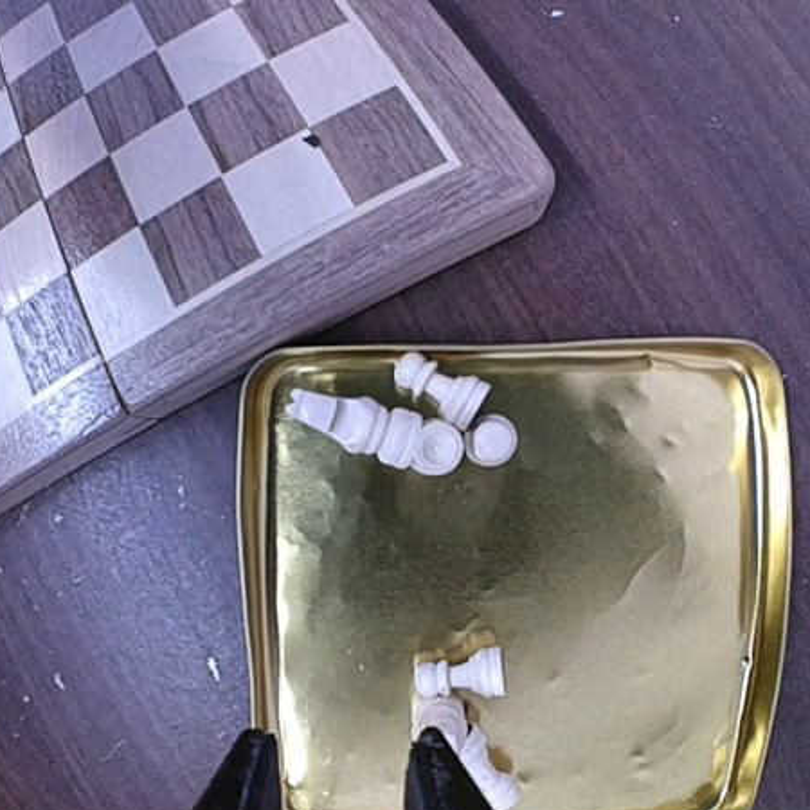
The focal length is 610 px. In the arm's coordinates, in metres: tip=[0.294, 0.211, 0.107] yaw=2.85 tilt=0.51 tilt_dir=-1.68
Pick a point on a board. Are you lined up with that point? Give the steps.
Board: pixel (152, 189)
Going straight down, the gripper lands at: (372, 625)
Gap right in the image ≈ -0.063 m
Gap up in the image ≈ 0.136 m
Image right, in the arm's axes = (cos(yaw), sin(yaw)) = (cos(2.85), sin(2.85)) = (-0.958, 0.287)
Image up, in the arm's axes = (-sin(yaw), cos(yaw)) = (-0.287, -0.958)
Move = gap right × image right + gap up × image up = -0.063 × (-0.958, 0.287) + 0.136 × (-0.287, -0.958) = (0.021, -0.148) m
New position = tip + move = (0.294, 0.211) + (0.021, -0.148) = (0.315, 0.063) m
Length of the move = √(0.021² + (-0.148)²) = 0.149 m
Lined up (within 0.02 m)? 0.149 ≥ 0.02, so no
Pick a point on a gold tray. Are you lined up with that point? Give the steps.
Gold tray: pixel (620, 557)
Going straight down, the gripper lands at: (372, 625)
Gap right in the image ≈ 0.080 m
Gap up in the image ≈ 0.018 m
Image right, in the arm's axes = (cos(yaw), sin(yaw)) = (cos(2.85), sin(2.85)) = (-0.958, 0.287)
Image up, in the arm's axes = (-sin(yaw), cos(yaw)) = (-0.287, -0.958)
Move = gap right × image right + gap up × image up = 0.080 × (-0.958, 0.287) + 0.018 × (-0.287, -0.958) = (-0.082, 0.006) m
New position = tip + move = (0.294, 0.211) + (-0.082, 0.006) = (0.212, 0.217) m
Length of the move = √((-0.082)² + 0.006²) = 0.082 m
Lined up (within 0.02 m)? 0.082 ≥ 0.02, so no
